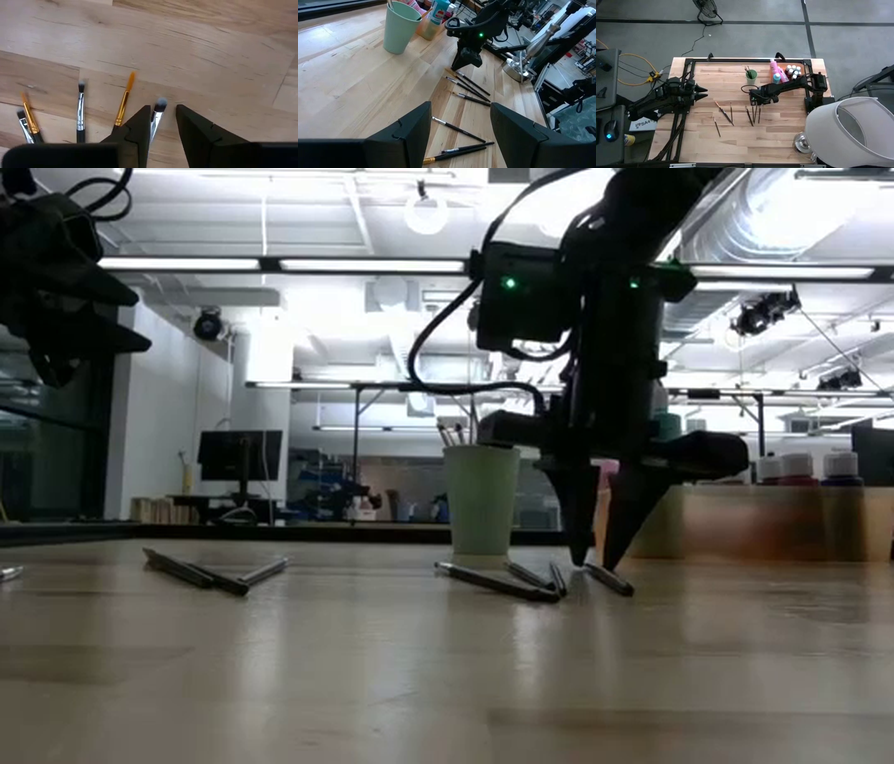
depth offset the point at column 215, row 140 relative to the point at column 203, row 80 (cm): -4.4
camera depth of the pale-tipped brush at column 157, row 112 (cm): 11.2
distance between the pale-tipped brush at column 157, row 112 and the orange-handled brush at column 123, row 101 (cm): 2.6
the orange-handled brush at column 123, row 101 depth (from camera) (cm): 11.2
